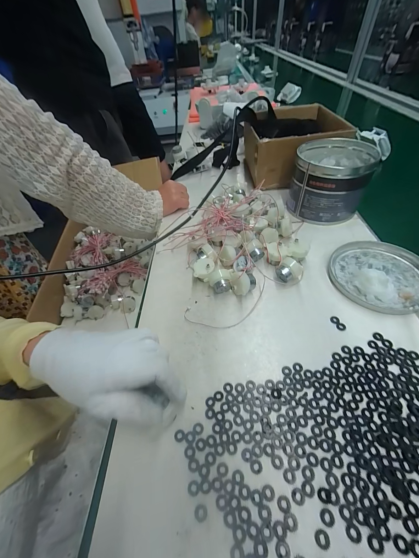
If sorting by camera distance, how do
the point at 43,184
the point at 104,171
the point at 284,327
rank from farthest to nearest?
the point at 104,171
the point at 43,184
the point at 284,327

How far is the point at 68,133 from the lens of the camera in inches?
12.35

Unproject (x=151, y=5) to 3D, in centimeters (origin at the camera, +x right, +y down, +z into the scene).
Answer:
(-34.6, -164.6, 133.6)

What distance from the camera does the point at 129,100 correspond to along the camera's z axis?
42.42 inches

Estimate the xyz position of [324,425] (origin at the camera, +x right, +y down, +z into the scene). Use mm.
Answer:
(111, 141, 211)

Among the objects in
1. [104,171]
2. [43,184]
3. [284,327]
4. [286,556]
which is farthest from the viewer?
[104,171]

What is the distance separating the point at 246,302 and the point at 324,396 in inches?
5.46

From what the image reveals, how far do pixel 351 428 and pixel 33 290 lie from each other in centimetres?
56.4

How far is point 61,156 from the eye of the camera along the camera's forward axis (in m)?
0.313

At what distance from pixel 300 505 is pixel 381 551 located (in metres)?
0.056

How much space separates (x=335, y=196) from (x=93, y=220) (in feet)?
1.386

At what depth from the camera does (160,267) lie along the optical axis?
1.223ft

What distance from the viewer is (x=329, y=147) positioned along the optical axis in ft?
1.380

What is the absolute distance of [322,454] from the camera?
0.648 ft

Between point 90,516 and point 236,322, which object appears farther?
point 236,322

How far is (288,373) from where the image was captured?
0.803 ft

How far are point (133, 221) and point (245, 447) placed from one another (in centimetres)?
39.4

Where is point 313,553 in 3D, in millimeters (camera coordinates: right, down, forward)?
(76, 202, 161)

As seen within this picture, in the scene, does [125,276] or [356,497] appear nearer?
[356,497]

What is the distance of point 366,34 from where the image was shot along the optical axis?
1.115 meters

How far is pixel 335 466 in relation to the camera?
0.627 feet

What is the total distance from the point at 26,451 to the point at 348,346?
1.139 ft
